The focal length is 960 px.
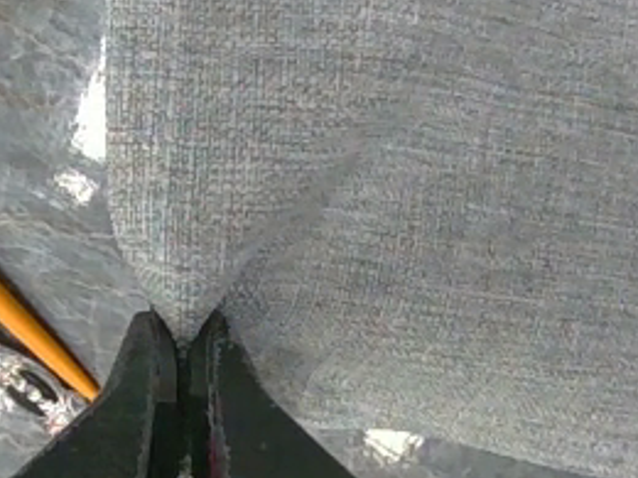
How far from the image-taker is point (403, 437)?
8.84 inches

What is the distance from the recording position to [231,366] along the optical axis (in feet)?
0.388

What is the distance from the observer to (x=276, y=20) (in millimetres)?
136

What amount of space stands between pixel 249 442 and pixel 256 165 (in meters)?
0.050

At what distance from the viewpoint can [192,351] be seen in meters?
0.127

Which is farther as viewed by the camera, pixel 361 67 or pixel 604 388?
pixel 604 388

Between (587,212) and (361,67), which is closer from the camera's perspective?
(361,67)

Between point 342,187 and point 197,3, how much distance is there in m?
0.044

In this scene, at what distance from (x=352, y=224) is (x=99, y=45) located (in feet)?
0.260

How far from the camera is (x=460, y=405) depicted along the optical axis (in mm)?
190

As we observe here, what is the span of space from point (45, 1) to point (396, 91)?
3.70 inches

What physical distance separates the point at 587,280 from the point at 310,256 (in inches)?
2.06

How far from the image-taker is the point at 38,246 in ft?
0.750

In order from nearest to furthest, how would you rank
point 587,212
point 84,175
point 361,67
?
point 361,67 < point 587,212 < point 84,175

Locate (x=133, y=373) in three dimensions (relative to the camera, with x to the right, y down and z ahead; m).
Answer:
(-0.022, 0.016, 0.115)

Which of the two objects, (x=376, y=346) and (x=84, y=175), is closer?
(x=376, y=346)

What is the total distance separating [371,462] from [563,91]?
0.102 meters

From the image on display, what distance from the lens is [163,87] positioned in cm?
12.8

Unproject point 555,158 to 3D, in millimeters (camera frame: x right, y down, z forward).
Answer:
(40, -14, 172)

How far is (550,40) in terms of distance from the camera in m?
0.165

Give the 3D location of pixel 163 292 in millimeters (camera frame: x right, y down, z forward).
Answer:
(-21, 7, 130)

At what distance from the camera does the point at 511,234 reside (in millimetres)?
175

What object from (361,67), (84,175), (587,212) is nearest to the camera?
(361,67)
